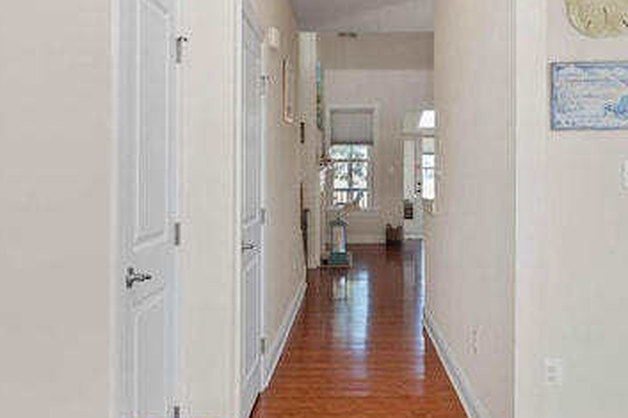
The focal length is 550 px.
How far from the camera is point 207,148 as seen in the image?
2478 millimetres

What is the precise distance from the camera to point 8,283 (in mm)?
1231

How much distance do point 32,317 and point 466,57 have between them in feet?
8.82

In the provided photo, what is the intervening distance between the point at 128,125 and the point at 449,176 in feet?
8.12

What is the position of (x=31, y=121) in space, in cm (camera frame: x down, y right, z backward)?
(-20, -65, -131)

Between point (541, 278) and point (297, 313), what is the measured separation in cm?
326

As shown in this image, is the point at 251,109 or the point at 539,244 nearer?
the point at 539,244

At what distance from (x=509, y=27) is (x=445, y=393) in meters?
2.13

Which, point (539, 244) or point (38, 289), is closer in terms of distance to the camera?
point (38, 289)

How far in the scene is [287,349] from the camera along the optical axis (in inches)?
165

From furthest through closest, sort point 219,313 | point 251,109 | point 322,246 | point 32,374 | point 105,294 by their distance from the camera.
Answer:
point 322,246 > point 251,109 > point 219,313 > point 105,294 > point 32,374

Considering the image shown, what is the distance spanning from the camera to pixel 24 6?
1273mm

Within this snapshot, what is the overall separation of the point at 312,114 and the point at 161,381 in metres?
5.34

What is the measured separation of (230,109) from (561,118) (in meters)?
1.50

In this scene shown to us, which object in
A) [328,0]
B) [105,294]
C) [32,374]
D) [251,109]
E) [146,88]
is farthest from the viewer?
[328,0]

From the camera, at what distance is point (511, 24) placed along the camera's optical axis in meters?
2.25

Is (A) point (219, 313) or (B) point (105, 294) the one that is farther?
(A) point (219, 313)

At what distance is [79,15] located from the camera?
1.53 meters

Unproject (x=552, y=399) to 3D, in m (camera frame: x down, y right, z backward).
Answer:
(0.87, 1.10, -2.47)

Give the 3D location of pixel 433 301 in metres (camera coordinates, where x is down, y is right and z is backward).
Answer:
(0.74, 0.97, -4.40)

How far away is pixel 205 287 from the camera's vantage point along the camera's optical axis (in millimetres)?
2501

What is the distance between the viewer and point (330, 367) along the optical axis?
3784 millimetres

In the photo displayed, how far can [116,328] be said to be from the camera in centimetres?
178
